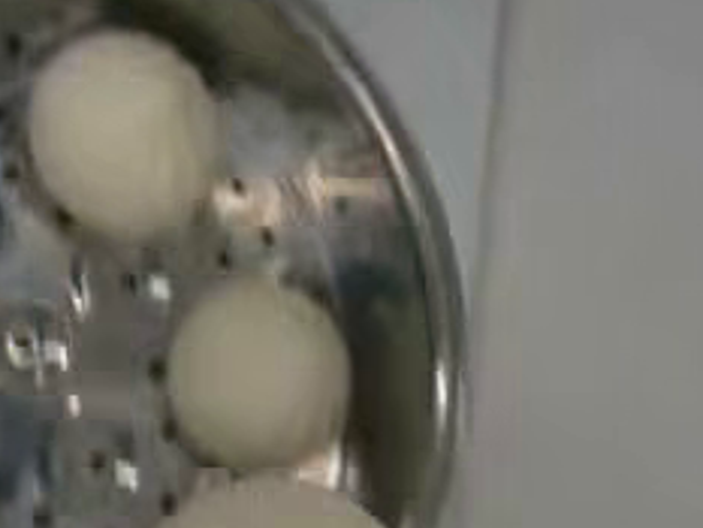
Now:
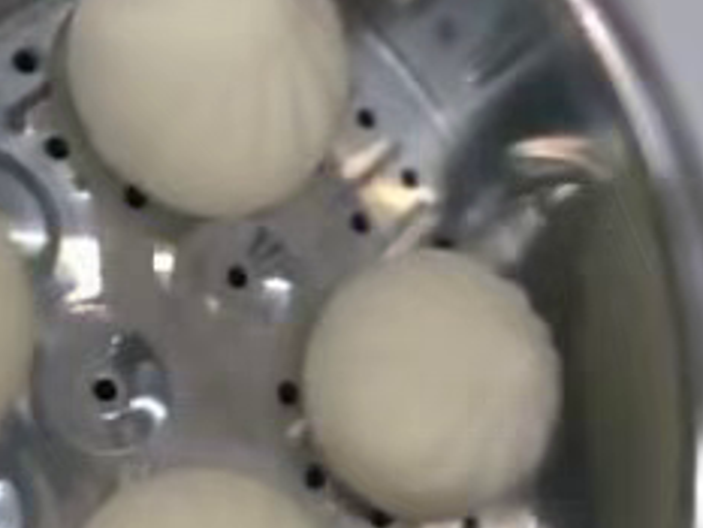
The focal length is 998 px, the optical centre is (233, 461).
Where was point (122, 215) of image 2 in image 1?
[52, 227]
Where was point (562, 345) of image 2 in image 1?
[355, 357]
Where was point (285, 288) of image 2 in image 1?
[165, 293]
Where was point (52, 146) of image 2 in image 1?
[9, 172]
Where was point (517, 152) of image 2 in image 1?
[342, 228]
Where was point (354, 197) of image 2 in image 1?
[224, 241]
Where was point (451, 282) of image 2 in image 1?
[276, 299]
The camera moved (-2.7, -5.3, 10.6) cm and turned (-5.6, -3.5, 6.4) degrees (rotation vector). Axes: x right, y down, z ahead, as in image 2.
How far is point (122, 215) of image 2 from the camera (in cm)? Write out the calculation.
Same point in image 1: (52, 227)
Lens distortion: small
Without the rotation = (52, 227) rotated by (5.6, 3.5, -6.4) degrees = (79, 143)
Disparity in y = 143 − 215 = -72 px
Pixels from centre = 143 − 461 = -318 px
Depth = (focal length × move down − pixels from centre × move ahead) / disparity = (998 × (-5.3) − (-318) × 10.6) / (-72) = (-5289.4 − (-3370.8)) / (-72) = -1918.6 / (-72) = 26.6 cm
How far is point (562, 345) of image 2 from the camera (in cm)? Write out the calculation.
Same point in image 1: (355, 357)
Lens distortion: small
Without the rotation = (355, 357) rotated by (5.6, 3.5, -6.4) degrees = (402, 239)
Disparity in x = 402 − 562 = -160 px
Pixels from centre = 402 − 233 = 169 px
Depth = (focal length × move right − pixels from centre × move ahead) / disparity = (998 × (-2.7) − 169 × 10.6) / (-160) = (-2694.6 − 1791.4) / (-160) = -4486 / (-160) = 28.0 cm
